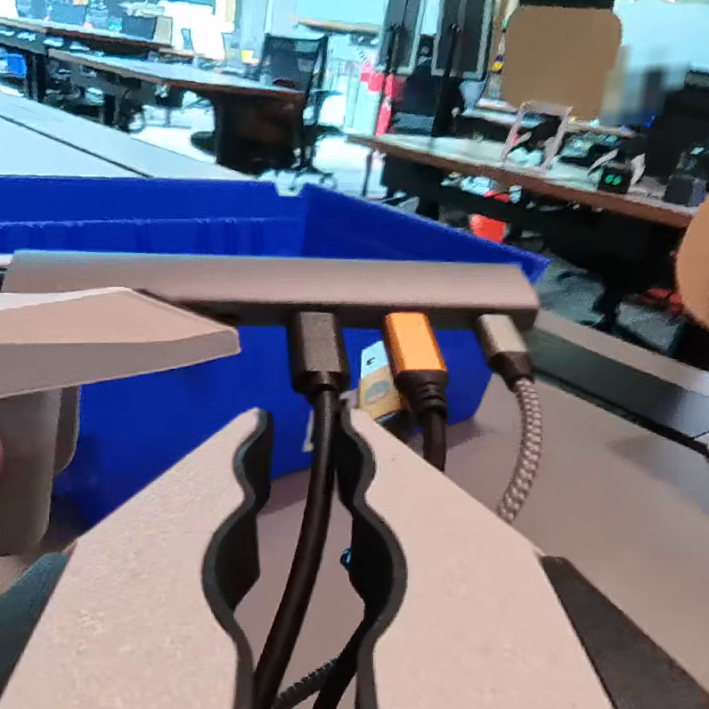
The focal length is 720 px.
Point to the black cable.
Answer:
(313, 515)

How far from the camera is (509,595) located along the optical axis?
0.085 meters

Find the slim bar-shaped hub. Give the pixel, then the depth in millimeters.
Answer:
[274, 283], 166 millimeters

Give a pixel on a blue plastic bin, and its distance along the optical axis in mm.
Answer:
[191, 216], 496 mm

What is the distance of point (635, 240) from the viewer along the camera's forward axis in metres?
1.846

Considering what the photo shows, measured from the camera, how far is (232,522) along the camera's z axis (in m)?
0.097

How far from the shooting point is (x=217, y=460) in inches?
4.33

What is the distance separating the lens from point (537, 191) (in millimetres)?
1925

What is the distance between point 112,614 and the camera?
7.8 cm
